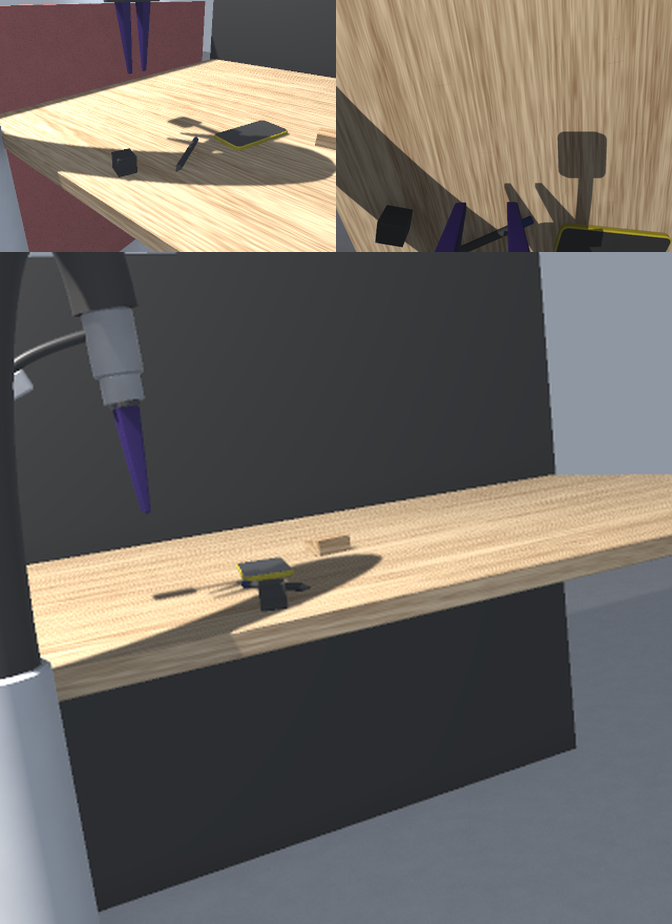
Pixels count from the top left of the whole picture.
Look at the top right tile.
(1) Checking: how far is the point at (466, 87) from the pen at (492, 236)? [cm]
Solution: 18.5 centimeters.
(2) what is distance of the phone at (608, 240) to the camera
[cm]
Solution: 34.3 centimeters.
(3) Which is the more distant of the pen at (492, 236) and the point at (466, 87)?
Solution: The pen at (492, 236).
(4) If I'm looking through this camera, how far away is the block at (393, 226)? [cm]
Solution: 29.9 centimeters.
